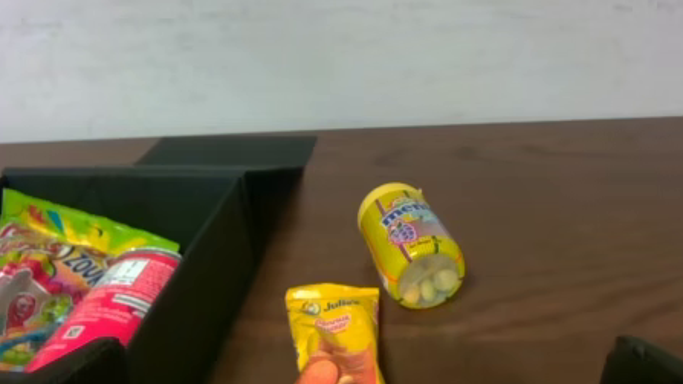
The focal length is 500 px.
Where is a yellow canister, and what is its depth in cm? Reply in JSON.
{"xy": [416, 251], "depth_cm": 31.2}
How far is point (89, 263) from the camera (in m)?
0.342
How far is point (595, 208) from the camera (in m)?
0.436
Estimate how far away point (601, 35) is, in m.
0.551
